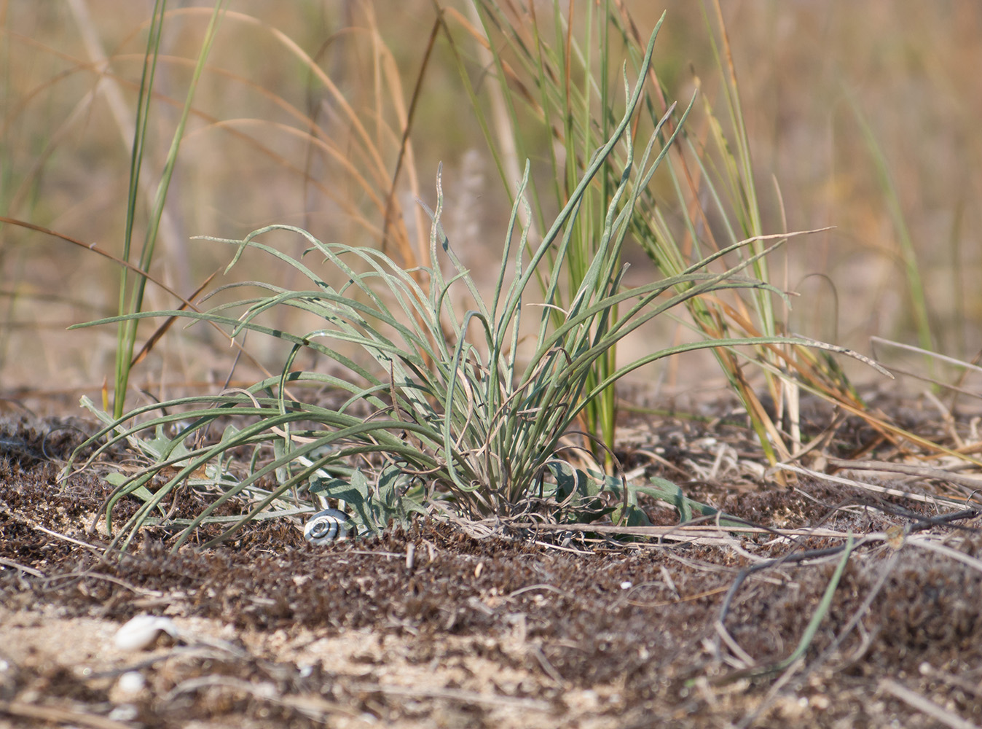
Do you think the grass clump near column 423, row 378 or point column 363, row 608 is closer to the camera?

point column 363, row 608

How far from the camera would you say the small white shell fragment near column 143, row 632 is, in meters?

0.30 metres

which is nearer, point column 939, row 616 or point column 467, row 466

point column 939, row 616

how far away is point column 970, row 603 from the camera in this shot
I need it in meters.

0.30 metres

